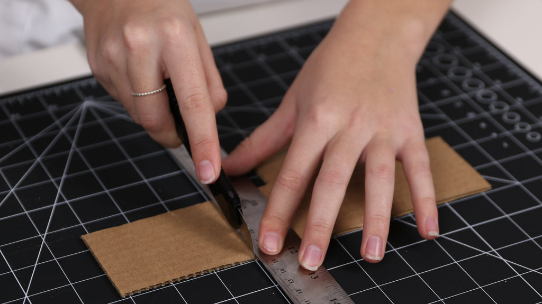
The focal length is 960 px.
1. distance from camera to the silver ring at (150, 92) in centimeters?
55.5
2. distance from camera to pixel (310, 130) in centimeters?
58.7
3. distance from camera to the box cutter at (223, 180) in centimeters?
55.1
